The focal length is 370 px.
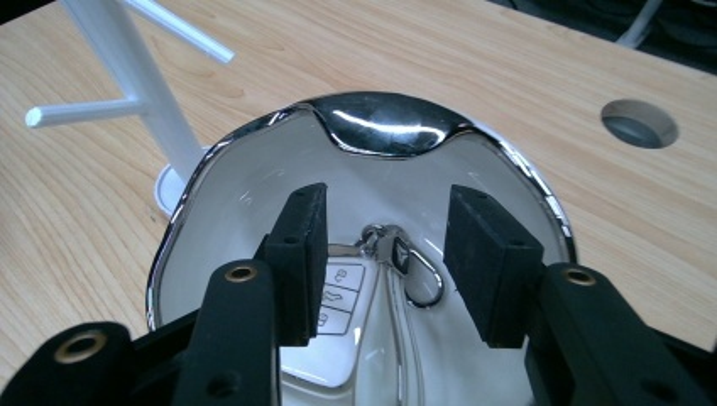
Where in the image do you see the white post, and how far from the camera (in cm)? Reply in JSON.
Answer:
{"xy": [76, 109], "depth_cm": 13.9}

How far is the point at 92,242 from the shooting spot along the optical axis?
22.8 cm

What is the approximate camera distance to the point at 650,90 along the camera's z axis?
278mm

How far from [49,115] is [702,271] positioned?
31.3 cm

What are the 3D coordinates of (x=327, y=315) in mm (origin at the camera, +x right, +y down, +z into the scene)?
(-13, 47, 154)

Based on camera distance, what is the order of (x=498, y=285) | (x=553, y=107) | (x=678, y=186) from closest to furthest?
1. (x=498, y=285)
2. (x=678, y=186)
3. (x=553, y=107)

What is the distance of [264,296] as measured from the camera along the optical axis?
0.064 metres

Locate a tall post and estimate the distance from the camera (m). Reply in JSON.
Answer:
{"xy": [134, 76], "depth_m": 0.160}

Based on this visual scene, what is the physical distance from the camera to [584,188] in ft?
0.762

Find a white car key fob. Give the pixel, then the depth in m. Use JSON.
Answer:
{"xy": [333, 293], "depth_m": 0.160}

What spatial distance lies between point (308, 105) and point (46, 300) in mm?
206

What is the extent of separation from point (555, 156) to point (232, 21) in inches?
12.43

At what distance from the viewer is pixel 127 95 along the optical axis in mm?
166

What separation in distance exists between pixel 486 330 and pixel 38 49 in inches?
18.16

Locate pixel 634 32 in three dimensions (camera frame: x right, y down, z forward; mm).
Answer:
(959, -587, 1262)

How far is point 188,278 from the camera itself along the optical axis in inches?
5.00

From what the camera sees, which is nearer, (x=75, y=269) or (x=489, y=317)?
(x=489, y=317)

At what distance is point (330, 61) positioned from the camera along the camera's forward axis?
316 mm

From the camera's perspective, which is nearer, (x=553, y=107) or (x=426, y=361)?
(x=426, y=361)

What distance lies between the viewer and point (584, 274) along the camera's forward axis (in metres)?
0.070
